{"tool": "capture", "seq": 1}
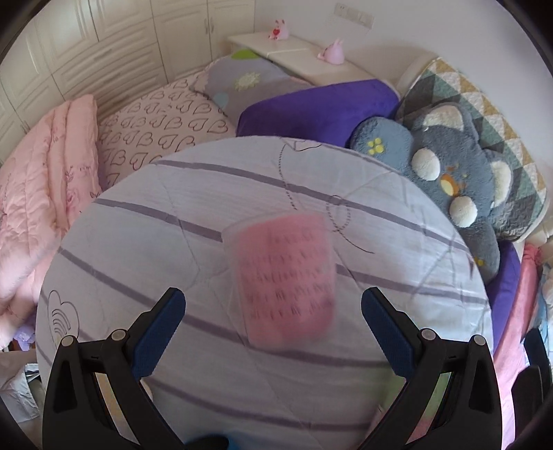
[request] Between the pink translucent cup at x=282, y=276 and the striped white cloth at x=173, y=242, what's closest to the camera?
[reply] pink translucent cup
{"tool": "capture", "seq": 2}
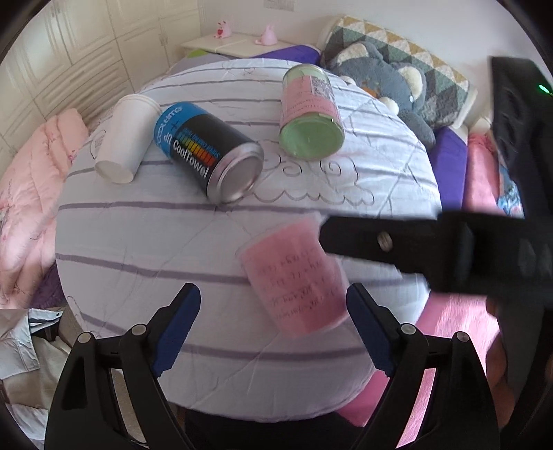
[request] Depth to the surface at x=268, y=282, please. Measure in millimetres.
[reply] 129
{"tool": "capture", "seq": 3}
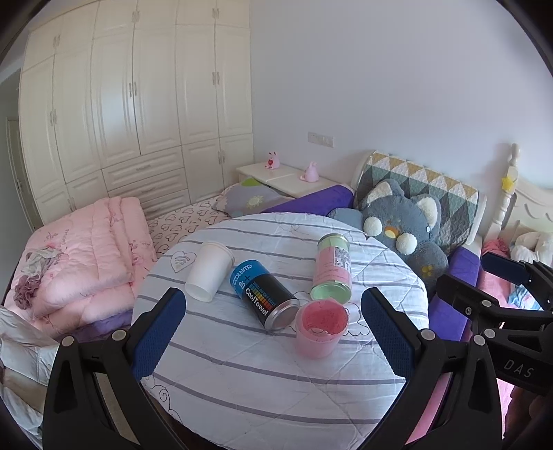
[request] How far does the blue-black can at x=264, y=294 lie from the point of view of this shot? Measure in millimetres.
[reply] 296
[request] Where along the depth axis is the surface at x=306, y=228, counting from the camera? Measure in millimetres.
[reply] 546
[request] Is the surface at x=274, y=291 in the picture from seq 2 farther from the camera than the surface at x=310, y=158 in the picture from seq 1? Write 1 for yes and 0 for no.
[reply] 0
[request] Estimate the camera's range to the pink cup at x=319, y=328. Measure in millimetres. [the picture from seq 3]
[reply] 292
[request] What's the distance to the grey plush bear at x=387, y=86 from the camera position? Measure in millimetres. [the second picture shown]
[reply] 573
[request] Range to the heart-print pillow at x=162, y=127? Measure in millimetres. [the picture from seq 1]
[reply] 805
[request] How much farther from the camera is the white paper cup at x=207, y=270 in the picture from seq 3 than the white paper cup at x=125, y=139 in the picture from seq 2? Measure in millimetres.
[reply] 169
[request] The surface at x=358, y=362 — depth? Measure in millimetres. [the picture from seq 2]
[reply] 142
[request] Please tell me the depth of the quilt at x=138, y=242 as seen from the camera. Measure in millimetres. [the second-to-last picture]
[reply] 177
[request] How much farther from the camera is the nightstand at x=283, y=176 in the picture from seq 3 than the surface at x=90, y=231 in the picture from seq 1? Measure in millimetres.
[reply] 1494
